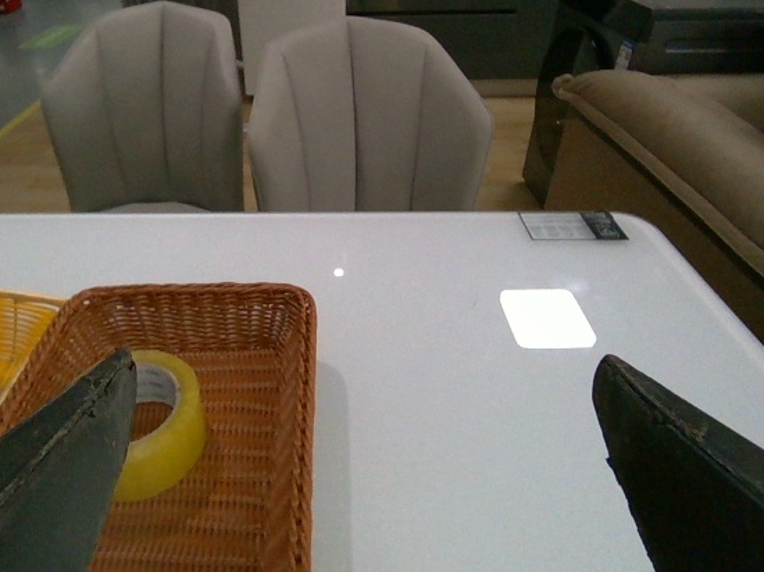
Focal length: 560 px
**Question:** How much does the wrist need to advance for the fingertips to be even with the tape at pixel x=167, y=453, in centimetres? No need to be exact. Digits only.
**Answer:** 20

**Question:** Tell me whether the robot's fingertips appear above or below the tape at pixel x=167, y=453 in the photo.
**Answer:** above

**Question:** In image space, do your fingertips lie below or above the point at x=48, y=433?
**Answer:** above

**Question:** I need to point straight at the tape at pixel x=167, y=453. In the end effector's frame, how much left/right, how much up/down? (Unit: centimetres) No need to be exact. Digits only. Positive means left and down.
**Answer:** (12, 27)

